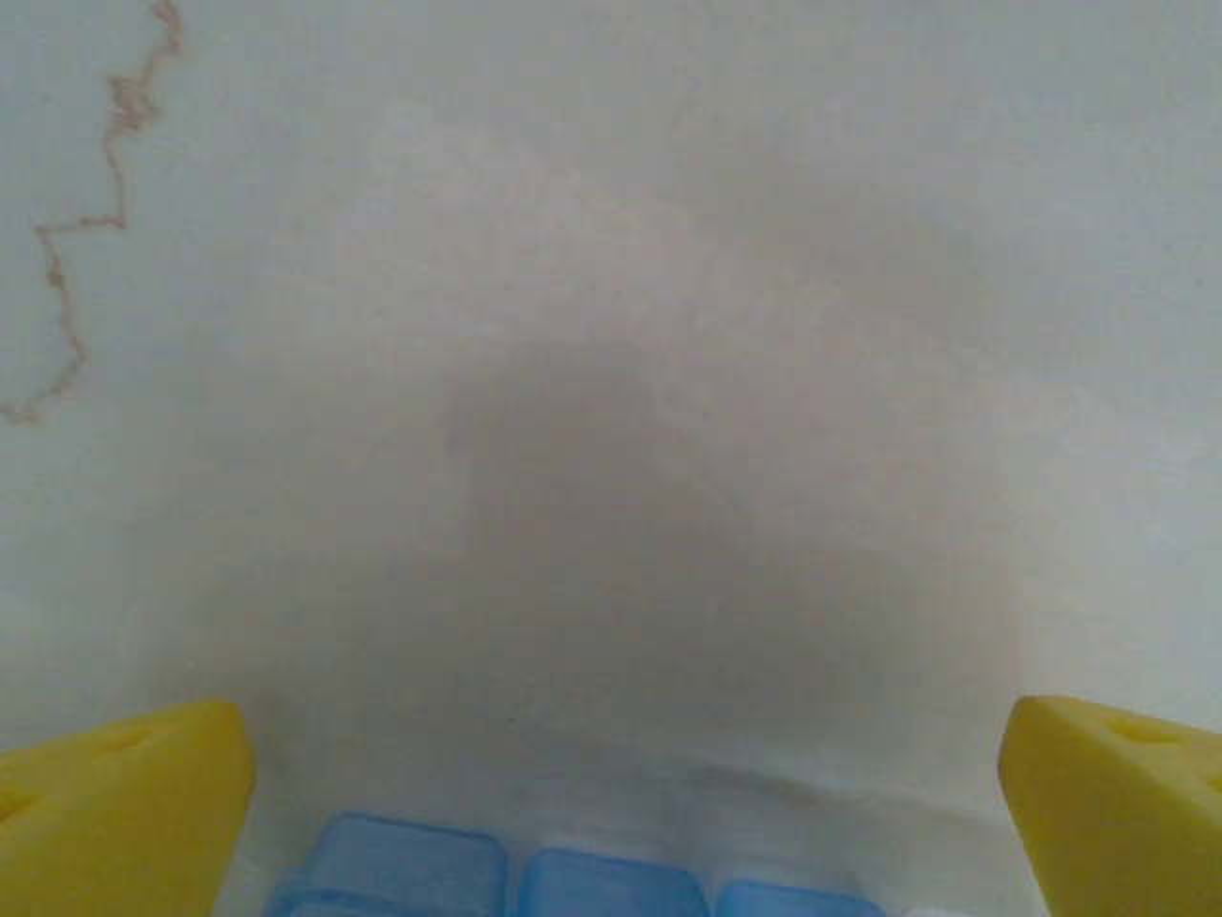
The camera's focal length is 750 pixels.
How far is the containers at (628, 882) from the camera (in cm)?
10.8
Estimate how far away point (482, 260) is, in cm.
10.1
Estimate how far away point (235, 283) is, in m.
0.099
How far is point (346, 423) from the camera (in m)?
0.100
